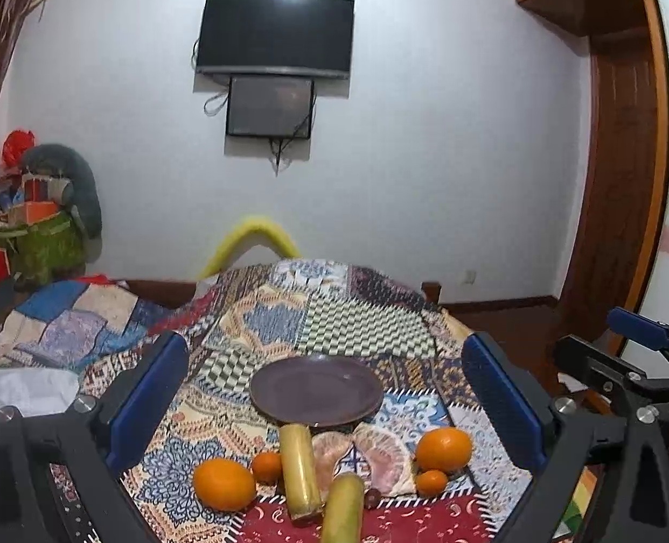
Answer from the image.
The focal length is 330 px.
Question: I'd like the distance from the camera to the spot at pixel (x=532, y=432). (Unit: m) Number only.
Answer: 0.068

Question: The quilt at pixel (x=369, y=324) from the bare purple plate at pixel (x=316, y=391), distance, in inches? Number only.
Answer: 10.2

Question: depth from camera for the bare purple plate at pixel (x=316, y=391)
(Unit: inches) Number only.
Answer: 18.6

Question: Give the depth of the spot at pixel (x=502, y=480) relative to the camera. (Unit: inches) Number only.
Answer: 11.8

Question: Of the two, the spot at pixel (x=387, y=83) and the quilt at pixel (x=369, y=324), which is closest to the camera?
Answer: quilt at pixel (x=369, y=324)

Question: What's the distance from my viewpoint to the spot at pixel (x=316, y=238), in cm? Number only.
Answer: 167.5

